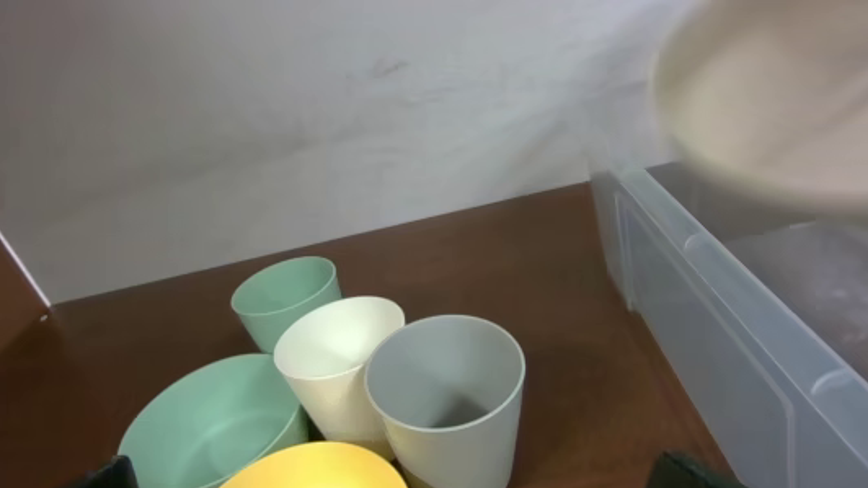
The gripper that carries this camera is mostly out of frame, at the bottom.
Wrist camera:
lateral offset of the cup at pixel (447, 366) from the gripper fingers? right: 0.026 metres
How far forward of the tool tip is the cup at pixel (447, 366), along the tool axis? 0.172 metres
